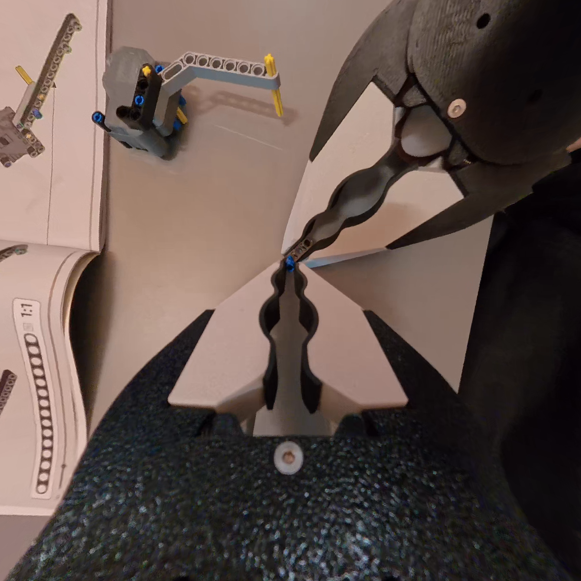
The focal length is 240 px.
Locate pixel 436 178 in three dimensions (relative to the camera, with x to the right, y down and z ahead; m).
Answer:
(0.066, -0.050, 0.110)

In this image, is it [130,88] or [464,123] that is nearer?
[464,123]

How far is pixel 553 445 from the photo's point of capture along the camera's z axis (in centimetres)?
17.0

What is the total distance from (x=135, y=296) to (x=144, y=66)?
13.3 cm

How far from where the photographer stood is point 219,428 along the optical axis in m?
0.058

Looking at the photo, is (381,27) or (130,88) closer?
(381,27)

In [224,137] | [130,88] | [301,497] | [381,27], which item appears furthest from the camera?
[224,137]

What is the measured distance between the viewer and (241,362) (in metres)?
0.076

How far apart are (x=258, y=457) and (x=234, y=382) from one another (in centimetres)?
2.3

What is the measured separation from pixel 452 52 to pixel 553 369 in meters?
0.218

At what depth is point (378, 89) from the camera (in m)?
0.102

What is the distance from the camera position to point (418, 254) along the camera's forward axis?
0.613 feet

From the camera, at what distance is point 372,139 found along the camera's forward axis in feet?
0.365

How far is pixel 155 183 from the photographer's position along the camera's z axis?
0.553 feet

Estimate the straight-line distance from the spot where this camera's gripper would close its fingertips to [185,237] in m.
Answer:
0.079

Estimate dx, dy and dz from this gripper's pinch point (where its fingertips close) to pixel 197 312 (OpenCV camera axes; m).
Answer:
(-0.067, 0.030, 0.021)

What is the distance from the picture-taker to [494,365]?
19.9cm

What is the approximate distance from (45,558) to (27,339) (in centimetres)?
15.1

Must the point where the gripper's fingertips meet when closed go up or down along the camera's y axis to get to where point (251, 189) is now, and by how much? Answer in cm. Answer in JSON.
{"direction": "up", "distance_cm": 5.8}

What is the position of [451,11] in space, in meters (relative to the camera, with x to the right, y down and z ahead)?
(0.054, -0.094, 0.082)

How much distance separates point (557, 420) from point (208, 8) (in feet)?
1.231

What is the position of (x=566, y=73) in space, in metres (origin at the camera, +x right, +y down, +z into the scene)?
(0.090, -0.071, 0.079)

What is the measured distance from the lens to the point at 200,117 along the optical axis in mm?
170

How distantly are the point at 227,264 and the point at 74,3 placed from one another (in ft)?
0.636

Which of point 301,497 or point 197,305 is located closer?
point 301,497

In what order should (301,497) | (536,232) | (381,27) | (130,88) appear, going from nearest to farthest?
(301,497) → (381,27) → (130,88) → (536,232)

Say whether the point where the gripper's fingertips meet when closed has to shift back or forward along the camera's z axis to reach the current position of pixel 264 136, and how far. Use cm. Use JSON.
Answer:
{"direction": "forward", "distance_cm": 2.2}
